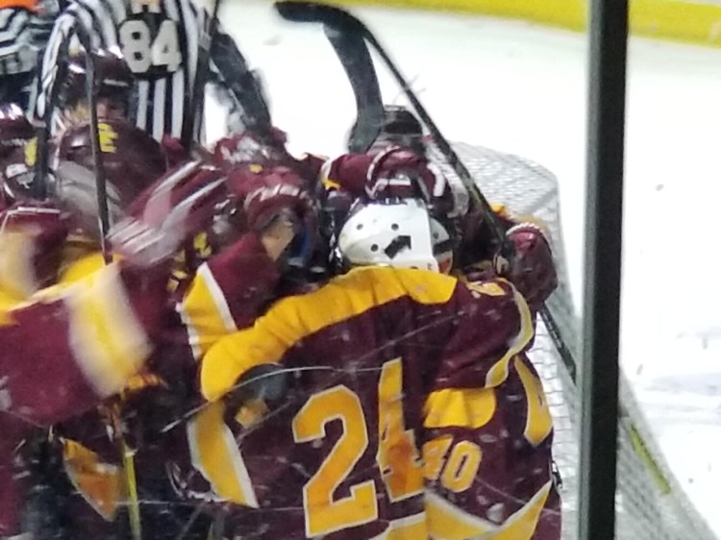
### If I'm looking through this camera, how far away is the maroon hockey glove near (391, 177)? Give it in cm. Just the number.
404.4

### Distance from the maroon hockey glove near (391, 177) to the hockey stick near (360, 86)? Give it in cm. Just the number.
34.8

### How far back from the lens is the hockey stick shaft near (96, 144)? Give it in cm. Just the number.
391.2

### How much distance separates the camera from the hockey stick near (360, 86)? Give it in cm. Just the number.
428.0

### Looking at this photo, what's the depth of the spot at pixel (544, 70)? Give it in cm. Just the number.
475.9

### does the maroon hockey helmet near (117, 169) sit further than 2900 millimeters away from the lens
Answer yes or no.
yes

